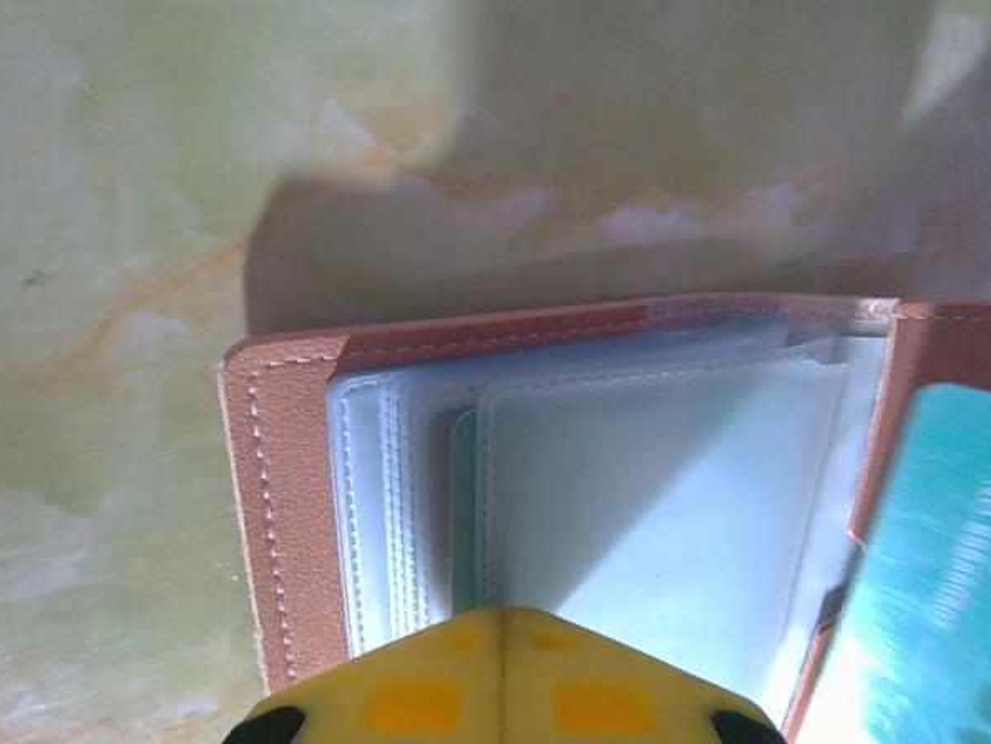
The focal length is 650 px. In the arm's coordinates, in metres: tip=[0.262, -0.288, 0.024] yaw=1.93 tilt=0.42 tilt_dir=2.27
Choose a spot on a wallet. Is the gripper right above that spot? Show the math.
Wallet: at (653, 472)
Where the gripper would land: (503, 602)
Gap right in the picture ≈ 0.020 m
Gap up in the picture ≈ 0.019 m
Picture right, in the arm's axes = (cos(yaw), sin(yaw)) = (cos(1.93), sin(1.93)) = (-0.352, 0.936)
Picture up, in the arm's axes = (-sin(yaw), cos(yaw)) = (-0.936, -0.352)
Move = gap right · picture right + gap up · picture up = 0.020 · (-0.352, 0.936) + 0.019 · (-0.936, -0.352) = (-0.025, 0.012) m
Goal = tip + move = (0.262, -0.288) + (-0.025, 0.012) = (0.237, -0.276) m
Length of the move = √((-0.025)² + 0.012²) = 0.028 m
Lined up (within 0.02 m)? 0.028 ≥ 0.02, so no
